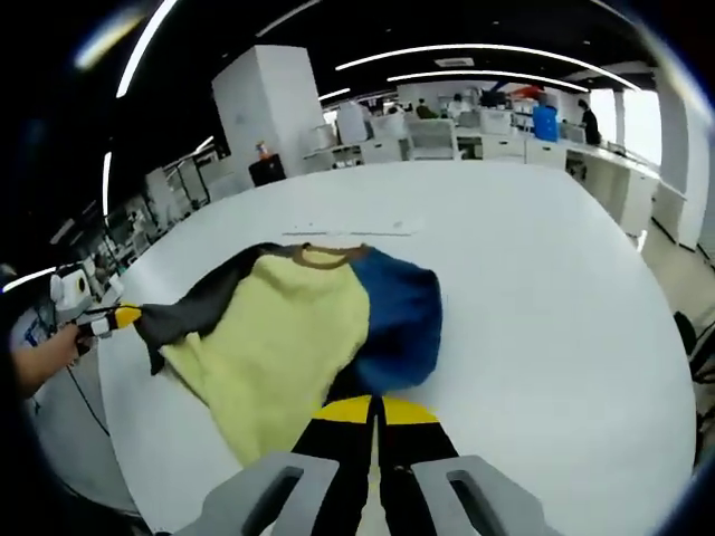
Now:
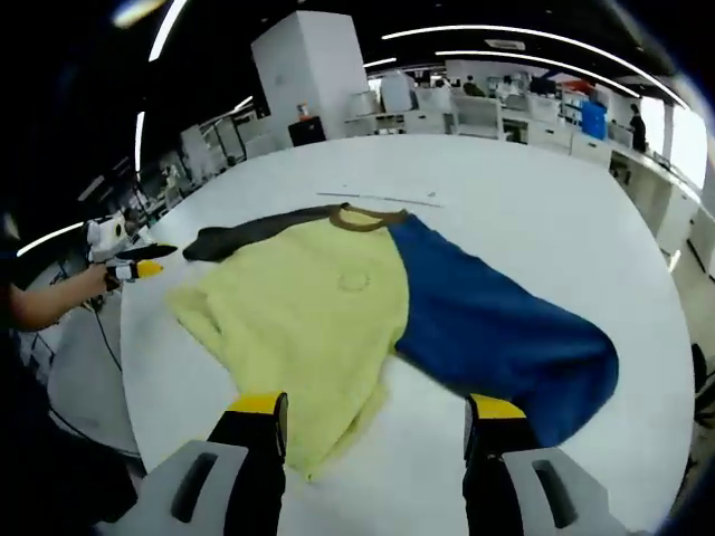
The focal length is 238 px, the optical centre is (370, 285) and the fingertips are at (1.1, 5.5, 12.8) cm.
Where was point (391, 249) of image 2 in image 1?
[355, 283]
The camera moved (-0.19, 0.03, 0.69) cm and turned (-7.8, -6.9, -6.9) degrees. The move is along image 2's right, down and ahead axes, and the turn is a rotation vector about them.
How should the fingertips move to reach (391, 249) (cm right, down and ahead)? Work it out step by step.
In image 1: (355, 283)
Lens distortion: small
With the camera's turn undone = (355, 283) rotated by (7.8, 6.9, 6.9) degrees = (386, 250)
Parallax in x = 386 - 391 = -5 px, too small to triangulate
Depth by eye: about 28.8 cm
Right of the camera = (x - centre x) * depth / focal length = (391 - 370) * 28.8 / 238 = 2.5 cm
Down from the camera = (y - centre y) * depth / focal length = (249 - 285) * 28.8 / 238 = -4.4 cm
Offset = (right, down, depth) - fingertips = (2.5, -4.4, 28.8) - (1.1, 5.5, 12.8) = (1.4, -9.9, 16.0) cm
Between the fingers? no
